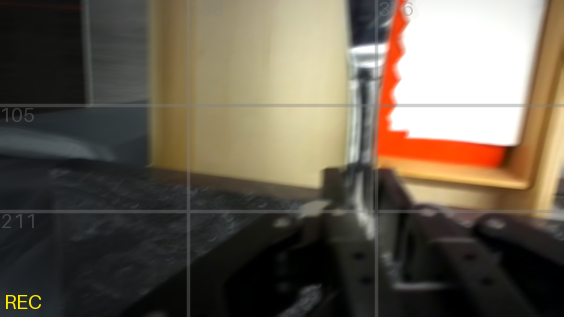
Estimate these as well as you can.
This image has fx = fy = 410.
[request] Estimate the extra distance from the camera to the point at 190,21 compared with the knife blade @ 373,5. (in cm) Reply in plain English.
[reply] Along the optical axis, the point at 190,21 lies beyond the knife blade @ 373,5 by 30cm.
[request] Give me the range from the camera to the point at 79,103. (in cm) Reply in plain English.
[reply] The distance from the camera to the point at 79,103 comes out to 133cm.
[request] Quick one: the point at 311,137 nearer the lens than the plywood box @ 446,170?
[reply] No.
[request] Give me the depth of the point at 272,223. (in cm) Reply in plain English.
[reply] Relative to the camera, the point at 272,223 sits at a depth of 12cm.
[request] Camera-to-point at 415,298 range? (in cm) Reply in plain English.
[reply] The camera is separated from the point at 415,298 by 9cm.
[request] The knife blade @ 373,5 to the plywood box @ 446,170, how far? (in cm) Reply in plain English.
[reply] As the crow flies, the knife blade @ 373,5 to the plywood box @ 446,170 is 30cm.
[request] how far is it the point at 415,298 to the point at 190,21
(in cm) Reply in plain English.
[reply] distance from the point at 415,298 to the point at 190,21 is roughly 42cm
